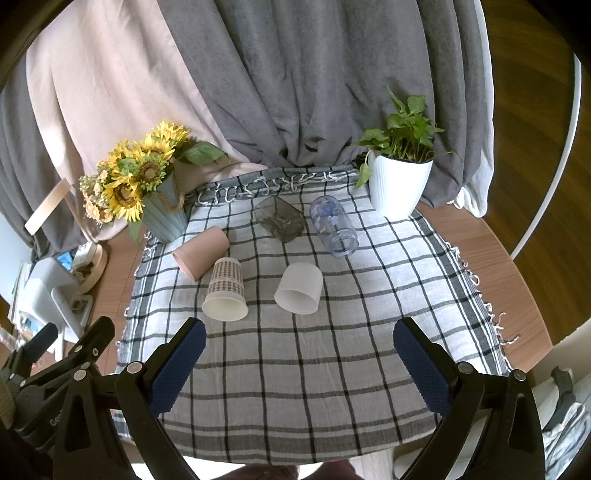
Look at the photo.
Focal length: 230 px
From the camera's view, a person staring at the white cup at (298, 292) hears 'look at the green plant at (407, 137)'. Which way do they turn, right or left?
right
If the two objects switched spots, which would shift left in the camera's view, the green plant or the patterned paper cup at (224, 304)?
the green plant
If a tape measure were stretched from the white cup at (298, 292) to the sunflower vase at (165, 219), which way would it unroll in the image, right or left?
left
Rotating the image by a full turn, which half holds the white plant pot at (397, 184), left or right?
right
